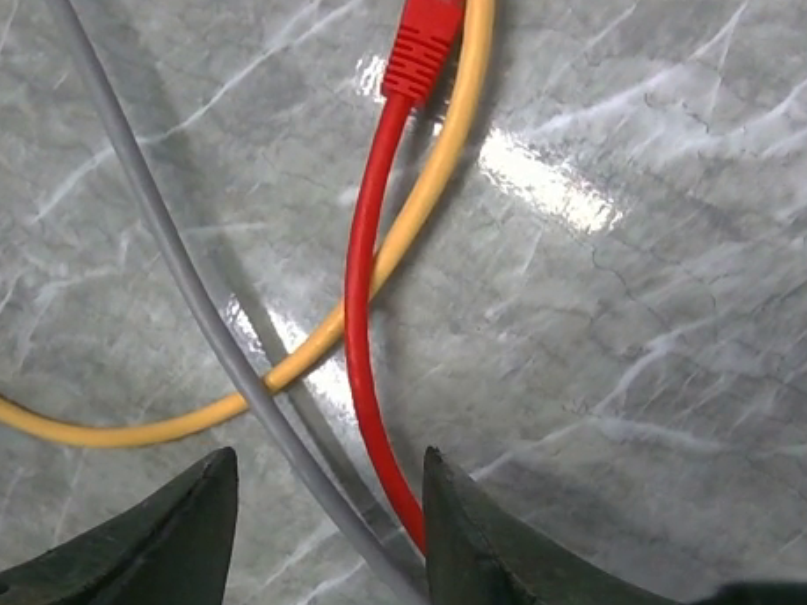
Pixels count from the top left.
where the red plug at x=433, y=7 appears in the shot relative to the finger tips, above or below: above
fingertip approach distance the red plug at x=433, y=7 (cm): 8.1
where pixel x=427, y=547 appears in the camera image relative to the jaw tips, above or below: below
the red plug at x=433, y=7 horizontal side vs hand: right
